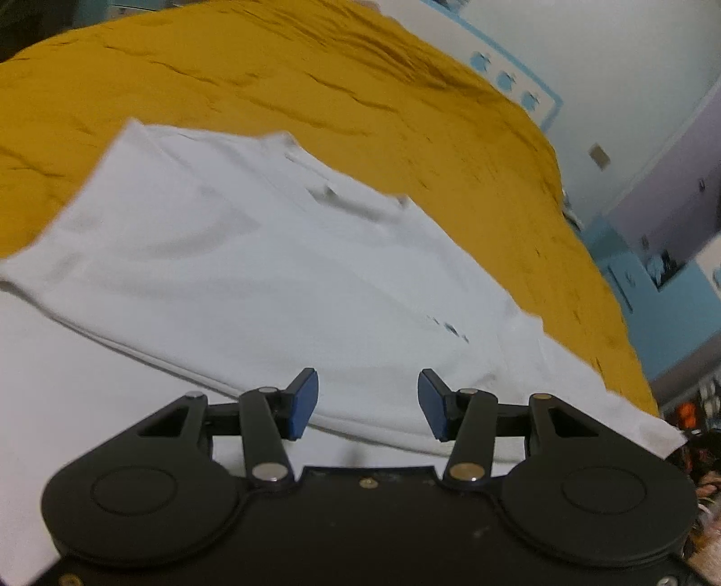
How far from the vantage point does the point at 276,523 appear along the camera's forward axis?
0.151 ft

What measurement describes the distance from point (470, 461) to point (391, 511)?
0.021m

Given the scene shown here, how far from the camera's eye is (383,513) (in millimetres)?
50

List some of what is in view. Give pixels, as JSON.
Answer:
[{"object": "yellow bedspread", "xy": [316, 77]}, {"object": "white shirt", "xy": [271, 271]}]

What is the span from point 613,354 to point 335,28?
1.177 m

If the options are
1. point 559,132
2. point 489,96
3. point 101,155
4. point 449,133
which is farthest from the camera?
point 559,132

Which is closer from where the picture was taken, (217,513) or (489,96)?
(217,513)

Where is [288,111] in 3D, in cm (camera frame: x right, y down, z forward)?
(-10.3, -22.5, 36.0)

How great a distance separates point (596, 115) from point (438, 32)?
0.979 metres

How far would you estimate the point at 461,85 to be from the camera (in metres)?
1.069

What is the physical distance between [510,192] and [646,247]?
1585mm

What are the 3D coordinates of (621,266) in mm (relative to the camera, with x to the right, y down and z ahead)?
(1500, -163, 1595)

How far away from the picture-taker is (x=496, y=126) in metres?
1.067

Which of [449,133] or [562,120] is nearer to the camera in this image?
[449,133]

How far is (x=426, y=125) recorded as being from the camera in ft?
2.039

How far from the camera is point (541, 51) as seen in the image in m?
1.181

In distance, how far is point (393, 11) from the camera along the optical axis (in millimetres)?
1134

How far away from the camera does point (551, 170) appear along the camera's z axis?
1.118m
